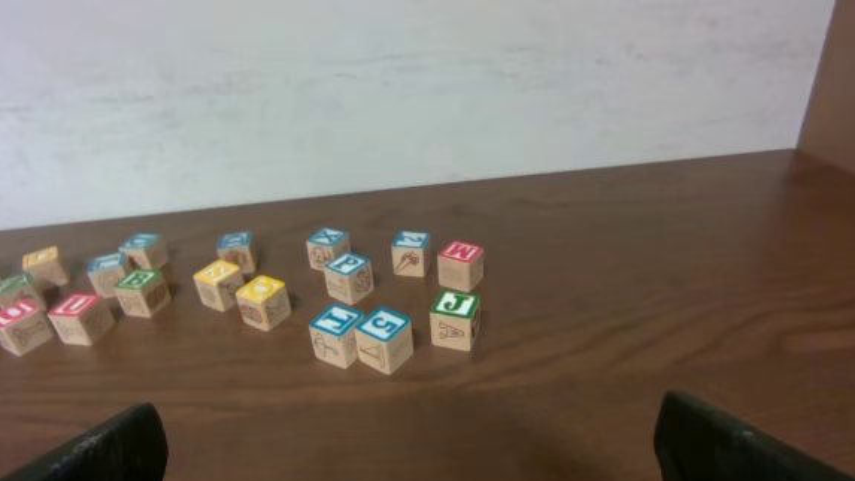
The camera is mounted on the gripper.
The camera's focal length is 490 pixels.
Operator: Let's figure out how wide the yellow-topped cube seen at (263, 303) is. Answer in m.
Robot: 0.04 m
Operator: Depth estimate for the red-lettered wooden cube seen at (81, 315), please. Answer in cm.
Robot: 38 cm
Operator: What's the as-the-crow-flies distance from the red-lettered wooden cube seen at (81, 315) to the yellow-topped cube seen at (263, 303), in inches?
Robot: 6 in
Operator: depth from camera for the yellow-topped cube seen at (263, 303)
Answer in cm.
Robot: 38 cm
